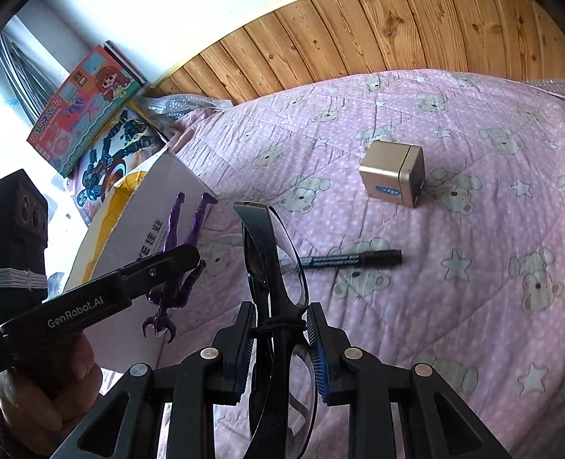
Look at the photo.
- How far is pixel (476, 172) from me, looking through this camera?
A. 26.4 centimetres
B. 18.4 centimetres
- B. 18.4 centimetres
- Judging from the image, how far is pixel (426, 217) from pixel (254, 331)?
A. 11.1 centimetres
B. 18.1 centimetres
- B. 18.1 centimetres
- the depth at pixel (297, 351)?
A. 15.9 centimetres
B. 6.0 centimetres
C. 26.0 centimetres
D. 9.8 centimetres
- D. 9.8 centimetres
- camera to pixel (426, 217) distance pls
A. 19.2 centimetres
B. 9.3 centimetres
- A. 19.2 centimetres
